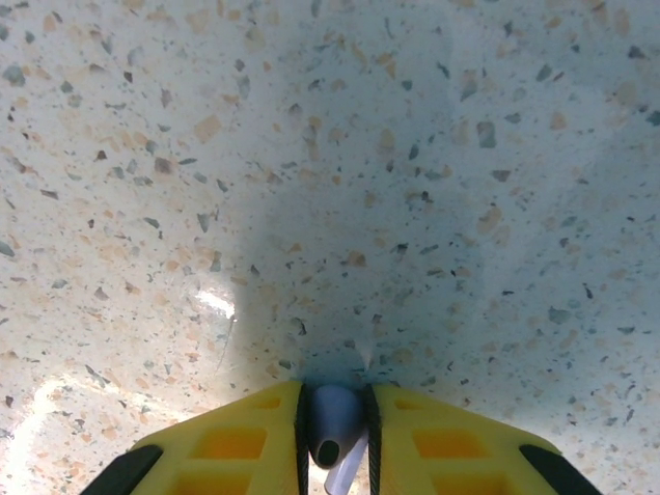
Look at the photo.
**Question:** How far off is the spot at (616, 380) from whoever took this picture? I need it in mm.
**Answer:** about 86 mm

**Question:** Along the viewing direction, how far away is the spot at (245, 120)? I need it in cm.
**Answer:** about 7.2 cm

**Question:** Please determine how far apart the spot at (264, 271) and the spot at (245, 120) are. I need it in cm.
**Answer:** about 2.9 cm

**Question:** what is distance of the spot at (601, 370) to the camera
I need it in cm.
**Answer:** about 8.6 cm

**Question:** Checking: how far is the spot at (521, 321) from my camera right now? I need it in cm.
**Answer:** about 8.3 cm

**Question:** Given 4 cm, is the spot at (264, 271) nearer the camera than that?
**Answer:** no

